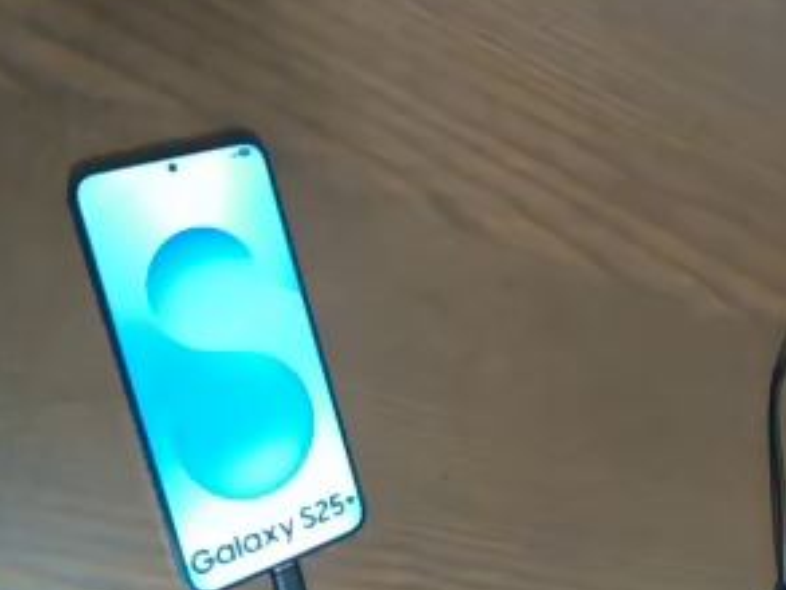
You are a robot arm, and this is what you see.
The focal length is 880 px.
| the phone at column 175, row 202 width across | 7.3 cm. |
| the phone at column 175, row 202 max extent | 16.1 cm. |
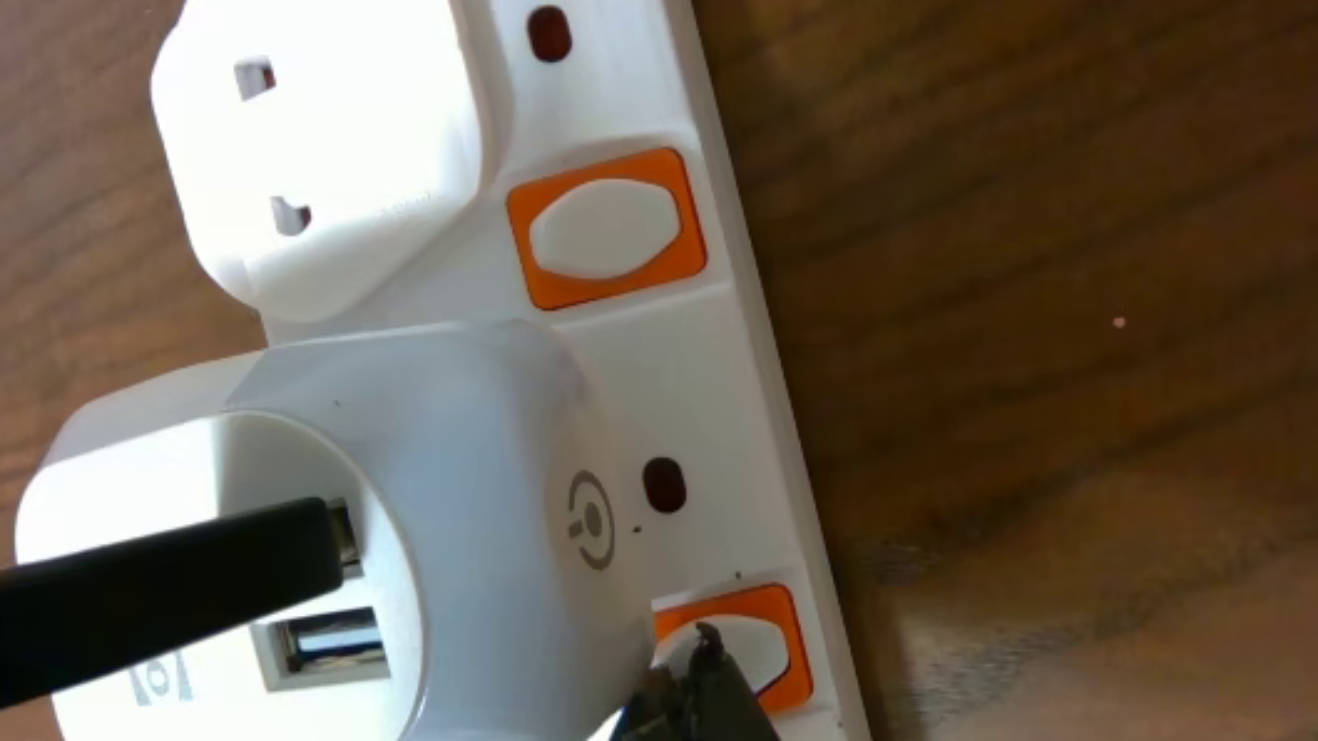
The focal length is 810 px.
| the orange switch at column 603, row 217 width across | 1.5 cm. |
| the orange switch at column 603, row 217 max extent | 2.2 cm. |
